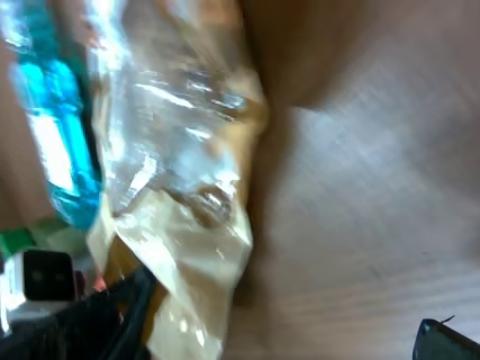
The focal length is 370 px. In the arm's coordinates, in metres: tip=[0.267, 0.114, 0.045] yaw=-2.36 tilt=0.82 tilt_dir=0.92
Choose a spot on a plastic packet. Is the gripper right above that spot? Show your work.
Plastic packet: pixel (181, 110)
Spot straight below the gripper: (359, 243)
Error right in the image ≈ -0.077 m
Error up in the image ≈ 0.034 m
Image right, in the arm's axes = (cos(yaw), sin(yaw)) = (cos(-2.36), sin(-2.36)) = (-0.710, -0.704)
Image up, in the arm's axes = (-sin(yaw), cos(yaw)) = (0.704, -0.710)
Move = error right · image right + error up · image up = -0.077 · (-0.710, -0.704) + 0.034 · (0.704, -0.710) = (0.079, 0.030) m
Goal = tip + move = (0.267, 0.114) + (0.079, 0.030) = (0.346, 0.144) m
Distance to move = √(0.079² + 0.030²) = 0.085 m
Lined up (within 0.02 m)? 0.085 ≥ 0.02, so no
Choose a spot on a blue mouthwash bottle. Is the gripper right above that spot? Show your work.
Blue mouthwash bottle: pixel (42, 74)
Spot straight below the gripper: (359, 243)
Error right in the image ≈ -0.241 m
Error up in the image ≈ 0.026 m
Image right, in the arm's axes = (cos(yaw), sin(yaw)) = (cos(-2.36), sin(-2.36)) = (-0.710, -0.704)
Image up, in the arm's axes = (-sin(yaw), cos(yaw)) = (0.704, -0.710)
Move = error right · image right + error up · image up = -0.241 · (-0.710, -0.704) + 0.026 · (0.704, -0.710) = (0.189, 0.151) m
Goal = tip + move = (0.267, 0.114) + (0.189, 0.151) = (0.456, 0.265) m
Distance to move = √(0.189² + 0.151²) = 0.242 m
Lined up (within 0.02 m)? 0.242 ≥ 0.02, so no
